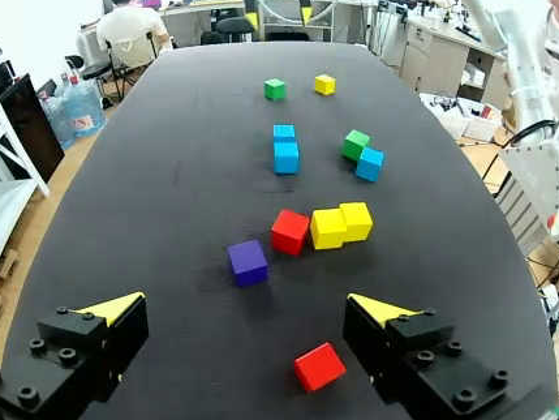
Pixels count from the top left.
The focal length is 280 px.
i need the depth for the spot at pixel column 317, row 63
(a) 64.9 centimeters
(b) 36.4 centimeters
a
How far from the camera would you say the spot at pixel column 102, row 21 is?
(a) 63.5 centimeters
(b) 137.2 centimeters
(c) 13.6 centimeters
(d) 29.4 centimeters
b
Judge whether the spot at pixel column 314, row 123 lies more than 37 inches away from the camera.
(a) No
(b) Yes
a
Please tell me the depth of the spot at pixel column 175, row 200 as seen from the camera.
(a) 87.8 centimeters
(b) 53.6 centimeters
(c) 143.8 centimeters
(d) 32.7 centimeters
d
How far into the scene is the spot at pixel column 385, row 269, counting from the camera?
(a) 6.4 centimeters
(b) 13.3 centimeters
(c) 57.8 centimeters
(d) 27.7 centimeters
d
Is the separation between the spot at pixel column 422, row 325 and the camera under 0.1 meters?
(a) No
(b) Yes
b
